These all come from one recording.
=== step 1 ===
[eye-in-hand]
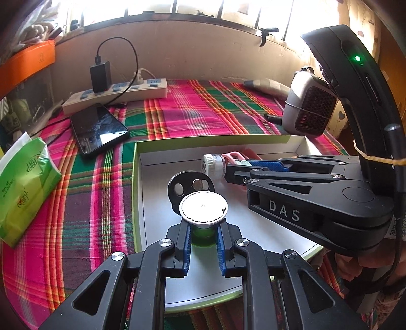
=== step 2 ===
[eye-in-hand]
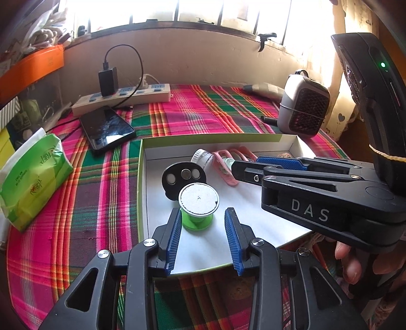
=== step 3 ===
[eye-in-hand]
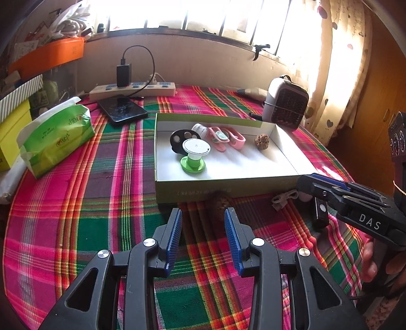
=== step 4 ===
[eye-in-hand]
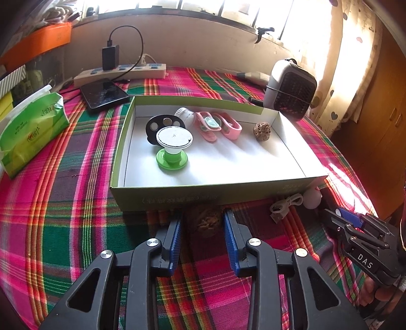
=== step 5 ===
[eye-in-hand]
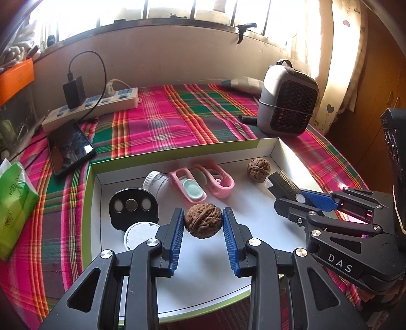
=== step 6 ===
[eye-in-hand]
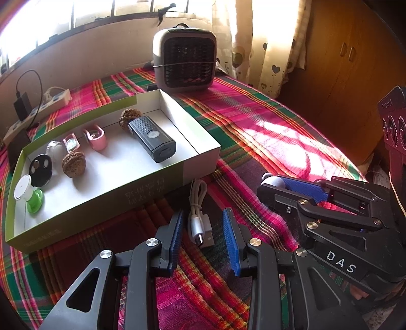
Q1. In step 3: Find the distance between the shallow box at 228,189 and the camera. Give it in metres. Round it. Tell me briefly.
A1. It's about 0.16 m away.

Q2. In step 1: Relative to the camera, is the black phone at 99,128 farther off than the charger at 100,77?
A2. No

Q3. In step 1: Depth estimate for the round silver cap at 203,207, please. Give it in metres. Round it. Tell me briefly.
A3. Close to 0.11 m.

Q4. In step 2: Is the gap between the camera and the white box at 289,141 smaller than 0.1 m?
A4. No

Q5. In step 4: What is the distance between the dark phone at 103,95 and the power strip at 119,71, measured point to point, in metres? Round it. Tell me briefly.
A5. Estimated: 0.12 m.

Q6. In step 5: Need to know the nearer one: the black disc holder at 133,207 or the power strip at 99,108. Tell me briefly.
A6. Looks like the black disc holder.

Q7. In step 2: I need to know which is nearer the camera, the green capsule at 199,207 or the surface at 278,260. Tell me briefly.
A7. Looks like the surface at 278,260.

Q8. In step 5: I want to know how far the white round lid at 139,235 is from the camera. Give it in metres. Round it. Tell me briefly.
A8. 0.10 m from the camera.

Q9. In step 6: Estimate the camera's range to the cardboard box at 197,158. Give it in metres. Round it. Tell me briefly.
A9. 0.12 m or so.

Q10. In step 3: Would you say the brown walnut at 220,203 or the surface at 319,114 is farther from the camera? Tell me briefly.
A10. The surface at 319,114, it's more distant.

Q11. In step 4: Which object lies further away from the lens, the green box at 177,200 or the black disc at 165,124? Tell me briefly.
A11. The black disc is further away.

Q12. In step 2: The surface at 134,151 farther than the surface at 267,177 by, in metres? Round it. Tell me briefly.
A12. I'd say 0.12 m.

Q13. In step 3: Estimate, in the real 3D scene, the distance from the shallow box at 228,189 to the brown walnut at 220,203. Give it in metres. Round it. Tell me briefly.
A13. About 0.02 m, straight-line.

